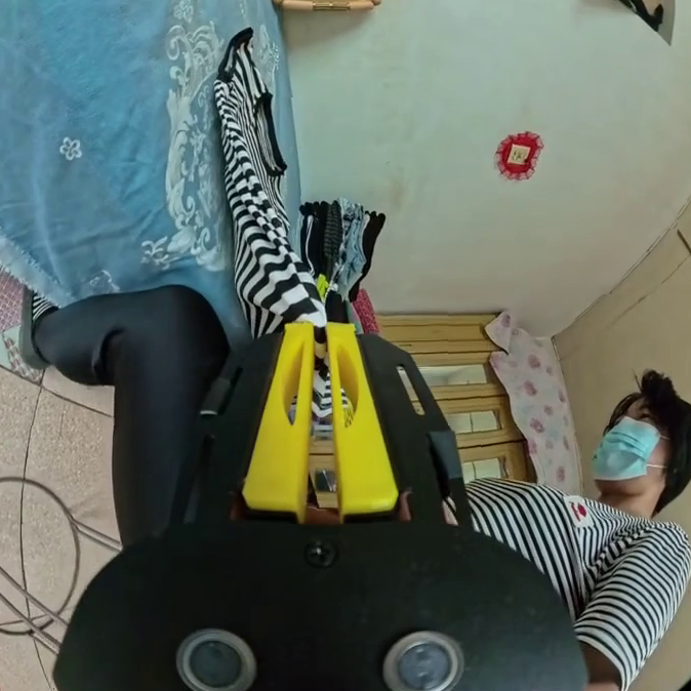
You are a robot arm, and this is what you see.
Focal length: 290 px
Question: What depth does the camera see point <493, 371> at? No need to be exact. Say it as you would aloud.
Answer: eight feet

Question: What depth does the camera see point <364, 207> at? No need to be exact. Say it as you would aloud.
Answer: five feet

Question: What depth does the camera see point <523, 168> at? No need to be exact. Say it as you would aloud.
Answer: four feet

